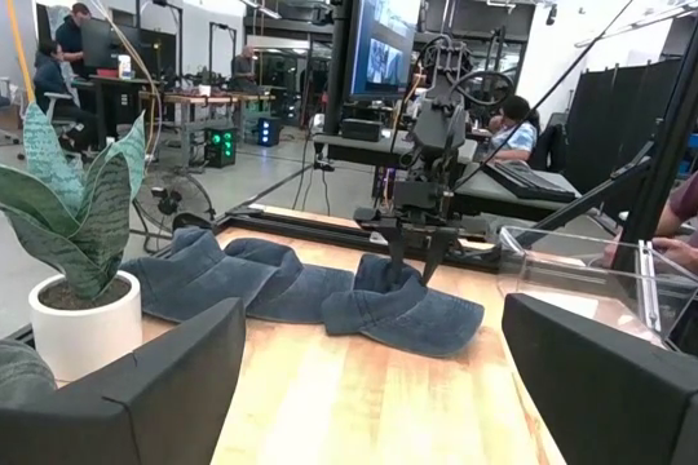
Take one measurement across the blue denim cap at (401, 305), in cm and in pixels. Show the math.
Real size ~ 17.6 cm
Endpoints: (339, 292), (479, 323)
Apparent size = sqrt((479 - 339)**2 + (323 - 292)**2) = 143 px
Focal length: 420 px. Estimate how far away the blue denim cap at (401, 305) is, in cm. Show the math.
Depth = focal length * real size / apparent size = 420 * 17.6 / 143 = 51.7 cm
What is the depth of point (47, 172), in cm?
37.1
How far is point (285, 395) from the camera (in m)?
0.403
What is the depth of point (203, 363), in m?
0.081
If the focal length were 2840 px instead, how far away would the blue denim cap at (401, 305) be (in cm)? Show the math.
Depth = focal length * real size / apparent size = 2840 * 17.6 / 143 = 349.5 cm
